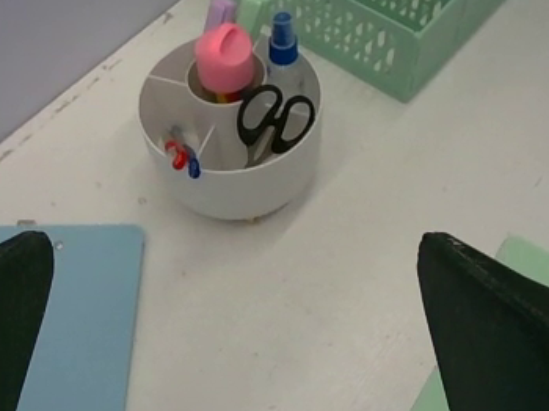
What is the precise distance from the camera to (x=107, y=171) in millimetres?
562

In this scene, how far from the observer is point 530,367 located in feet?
0.30

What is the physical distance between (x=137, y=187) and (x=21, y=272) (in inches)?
16.83

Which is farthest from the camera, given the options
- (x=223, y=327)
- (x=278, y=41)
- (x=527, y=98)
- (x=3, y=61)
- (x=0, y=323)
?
(x=527, y=98)

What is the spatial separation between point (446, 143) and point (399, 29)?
0.377 feet

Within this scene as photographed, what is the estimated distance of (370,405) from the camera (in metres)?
0.45

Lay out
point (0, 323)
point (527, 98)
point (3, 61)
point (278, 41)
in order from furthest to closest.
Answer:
point (527, 98)
point (3, 61)
point (278, 41)
point (0, 323)

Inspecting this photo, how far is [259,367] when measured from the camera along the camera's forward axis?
465mm

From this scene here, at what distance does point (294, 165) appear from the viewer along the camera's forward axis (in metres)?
0.47

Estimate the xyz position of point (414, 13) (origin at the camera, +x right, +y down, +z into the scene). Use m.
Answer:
(0.142, -0.195, 0.616)

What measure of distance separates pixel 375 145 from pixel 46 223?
30.5 centimetres

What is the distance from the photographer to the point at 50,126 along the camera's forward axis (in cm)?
59.2

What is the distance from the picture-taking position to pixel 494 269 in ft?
0.38

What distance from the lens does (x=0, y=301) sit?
0.12 m

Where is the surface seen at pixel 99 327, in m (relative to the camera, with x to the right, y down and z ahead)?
(-0.137, 0.095, 0.480)

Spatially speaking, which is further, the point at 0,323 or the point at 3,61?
the point at 3,61

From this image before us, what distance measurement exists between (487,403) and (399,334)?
0.37 m

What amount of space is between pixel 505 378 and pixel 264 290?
401 mm

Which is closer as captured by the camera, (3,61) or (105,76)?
(3,61)

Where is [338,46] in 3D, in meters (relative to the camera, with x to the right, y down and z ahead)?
(0.062, -0.157, 0.599)

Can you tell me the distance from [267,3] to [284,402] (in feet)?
1.01

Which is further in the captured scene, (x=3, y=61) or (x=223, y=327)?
(x=3, y=61)

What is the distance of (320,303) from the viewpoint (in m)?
0.49
